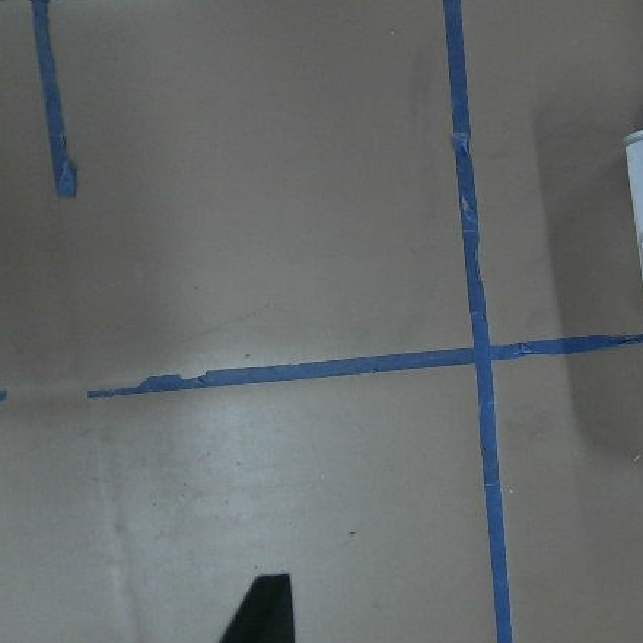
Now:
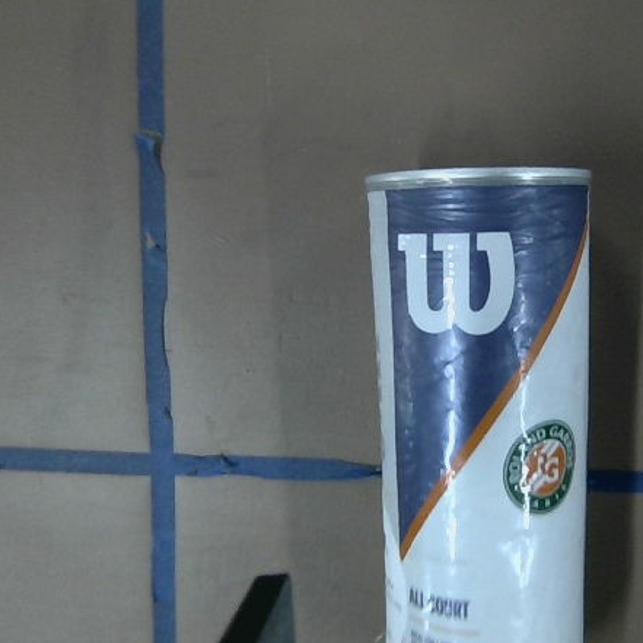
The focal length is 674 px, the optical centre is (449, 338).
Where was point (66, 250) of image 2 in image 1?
[412, 217]
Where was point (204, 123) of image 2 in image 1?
[496, 123]
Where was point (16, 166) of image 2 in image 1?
[377, 168]
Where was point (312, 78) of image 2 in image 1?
[562, 85]
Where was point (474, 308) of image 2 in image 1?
out of view
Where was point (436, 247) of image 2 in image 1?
out of view
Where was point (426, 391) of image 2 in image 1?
out of view
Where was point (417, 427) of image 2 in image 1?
out of view
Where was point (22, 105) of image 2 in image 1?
[379, 128]
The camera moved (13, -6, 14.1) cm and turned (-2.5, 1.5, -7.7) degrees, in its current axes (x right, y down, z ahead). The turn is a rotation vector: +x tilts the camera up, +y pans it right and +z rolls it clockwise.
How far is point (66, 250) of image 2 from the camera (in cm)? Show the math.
In image 1: (412, 217)
Lens distortion: small
Without the rotation = (412, 217) rotated by (2.5, -1.5, 7.7) degrees = (413, 181)
Disparity in x = 413 - 66 = 347 px
Pixels from centre = 413 - 449 = -36 px
Depth = (focal length × move right - pixels from centre × move ahead) / disparity = (674 × 13 - (-36) × 14.1) / 347 = (8762 - (-507.6)) / 347 = 9269.6 / 347 = 26.7 cm
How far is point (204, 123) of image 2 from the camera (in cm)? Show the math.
In image 1: (496, 123)
Lens distortion: small
Without the rotation = (496, 123) rotated by (2.5, -1.5, 7.7) degrees = (510, 98)
Disparity in x = 510 - 204 = 306 px
Pixels from centre = 510 - 449 = 61 px
Depth = (focal length × move right - pixels from centre × move ahead) / disparity = (674 × 13 - 61 × 14.1) / 306 = (8762 - 860.1) / 306 = 7901.9 / 306 = 25.8 cm
